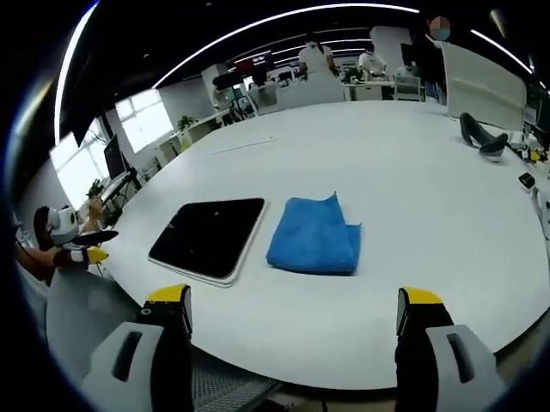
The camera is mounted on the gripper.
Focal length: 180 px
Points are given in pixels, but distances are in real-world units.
How far is pixel [169, 118] located from pixel [155, 92]?
roughly 0.996m
How far away from the viewer does pixel [341, 305] sit?
roughly 0.154m
Which is nearer in depth, pixel [298, 218] or pixel [155, 92]?
pixel [298, 218]
whether pixel [174, 153] is farther from the viewer than pixel [246, 278]
yes
Could you estimate how far pixel [169, 118] is from the camera?
roughly 3.747m
